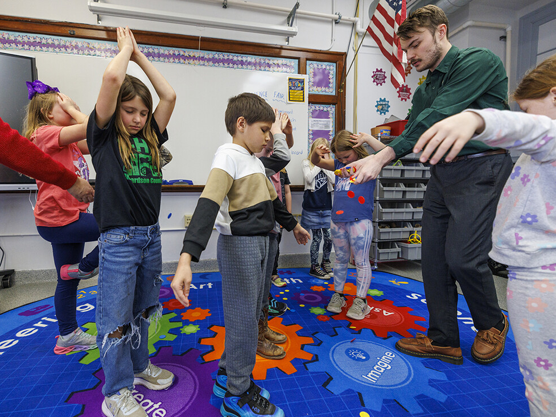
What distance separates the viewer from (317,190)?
2.78 m

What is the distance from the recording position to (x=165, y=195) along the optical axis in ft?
9.15

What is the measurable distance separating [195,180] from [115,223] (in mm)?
1927

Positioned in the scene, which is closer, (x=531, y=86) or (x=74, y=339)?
(x=531, y=86)

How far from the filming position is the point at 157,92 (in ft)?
3.74

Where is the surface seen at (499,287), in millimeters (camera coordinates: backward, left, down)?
(-2471, -1865, 663)

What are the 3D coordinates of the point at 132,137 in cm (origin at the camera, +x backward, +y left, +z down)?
(-108, 55, -27)

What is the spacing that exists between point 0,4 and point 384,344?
389 centimetres

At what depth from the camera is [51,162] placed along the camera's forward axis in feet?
3.23

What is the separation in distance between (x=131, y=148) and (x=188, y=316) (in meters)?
1.21

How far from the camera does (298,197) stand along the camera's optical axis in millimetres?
3207

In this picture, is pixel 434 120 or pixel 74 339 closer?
pixel 434 120

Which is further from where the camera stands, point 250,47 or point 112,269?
point 250,47

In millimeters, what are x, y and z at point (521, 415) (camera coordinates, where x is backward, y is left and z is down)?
(-1085, -900, 765)

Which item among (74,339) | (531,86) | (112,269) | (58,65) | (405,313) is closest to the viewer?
(531,86)

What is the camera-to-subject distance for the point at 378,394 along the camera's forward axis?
118 cm

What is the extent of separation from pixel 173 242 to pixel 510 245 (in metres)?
2.68

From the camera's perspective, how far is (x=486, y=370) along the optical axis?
1.35m

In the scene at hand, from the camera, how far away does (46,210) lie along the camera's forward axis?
1347 mm

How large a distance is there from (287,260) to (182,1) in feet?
9.10

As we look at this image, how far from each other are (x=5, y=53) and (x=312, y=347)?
307 centimetres

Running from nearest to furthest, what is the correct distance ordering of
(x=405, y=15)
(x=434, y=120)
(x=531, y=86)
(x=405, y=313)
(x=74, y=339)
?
(x=531, y=86) → (x=434, y=120) → (x=74, y=339) → (x=405, y=313) → (x=405, y=15)

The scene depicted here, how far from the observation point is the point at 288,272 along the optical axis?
2862 millimetres
